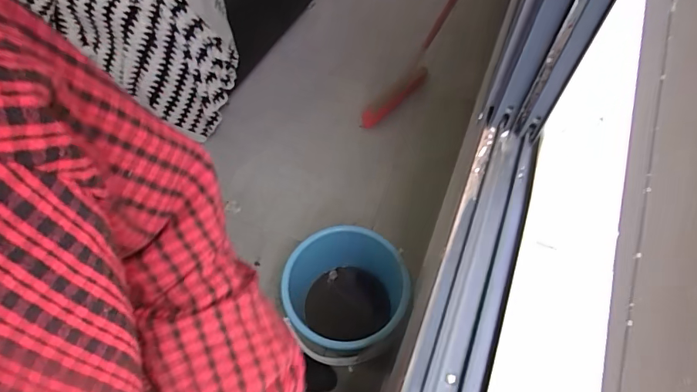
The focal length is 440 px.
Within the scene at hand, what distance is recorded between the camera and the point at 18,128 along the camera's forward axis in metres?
0.160

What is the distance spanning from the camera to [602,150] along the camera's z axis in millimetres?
531

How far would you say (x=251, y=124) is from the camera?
1716 mm

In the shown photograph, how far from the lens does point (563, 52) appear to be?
403 mm

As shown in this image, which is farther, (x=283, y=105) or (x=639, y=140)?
(x=283, y=105)

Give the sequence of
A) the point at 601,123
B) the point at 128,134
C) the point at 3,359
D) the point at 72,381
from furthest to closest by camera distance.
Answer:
the point at 601,123 > the point at 128,134 > the point at 72,381 > the point at 3,359

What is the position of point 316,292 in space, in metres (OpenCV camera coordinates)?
(-0.097, 0.292, 1.336)

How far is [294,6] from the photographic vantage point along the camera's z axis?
5.126 feet

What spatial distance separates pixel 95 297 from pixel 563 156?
0.483 meters

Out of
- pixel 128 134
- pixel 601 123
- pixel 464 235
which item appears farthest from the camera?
pixel 601 123

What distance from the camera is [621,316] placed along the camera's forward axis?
4.026 feet

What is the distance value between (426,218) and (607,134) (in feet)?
3.405

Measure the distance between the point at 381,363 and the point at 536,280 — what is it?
854 mm

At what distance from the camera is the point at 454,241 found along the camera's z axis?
44.1 centimetres

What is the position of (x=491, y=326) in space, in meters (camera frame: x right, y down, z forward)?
(0.133, 0.121, 0.412)

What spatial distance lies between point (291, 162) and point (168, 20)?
0.631 meters

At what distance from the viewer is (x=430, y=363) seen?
0.384m

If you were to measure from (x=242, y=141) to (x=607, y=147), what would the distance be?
138.2 cm

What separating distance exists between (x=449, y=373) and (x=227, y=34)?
137.0 cm

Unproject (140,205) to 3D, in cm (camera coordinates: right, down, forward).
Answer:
(-13.1, 0.6, 28.0)

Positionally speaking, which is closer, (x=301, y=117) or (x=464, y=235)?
(x=464, y=235)

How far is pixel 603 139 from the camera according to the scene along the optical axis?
1.758ft

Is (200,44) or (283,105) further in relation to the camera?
(283,105)
